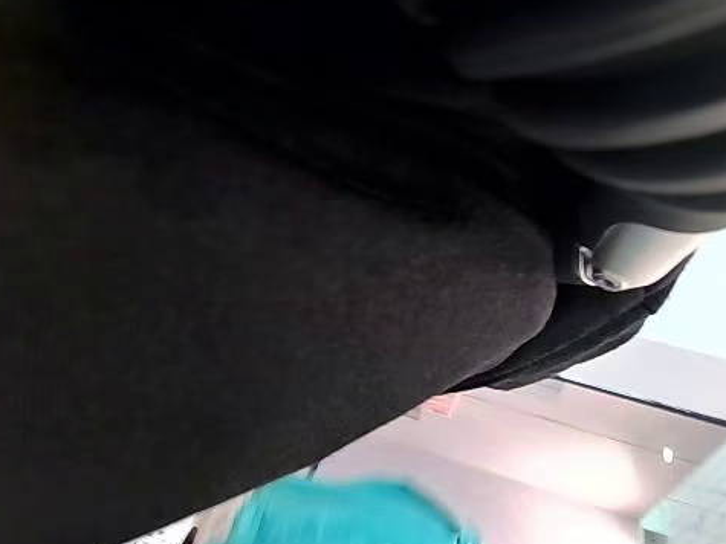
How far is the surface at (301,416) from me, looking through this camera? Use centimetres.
7.3 cm.
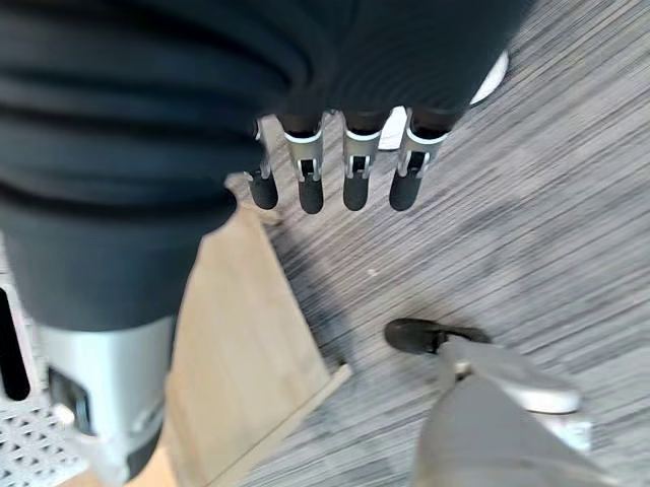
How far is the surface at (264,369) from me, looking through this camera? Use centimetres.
48.6 cm.
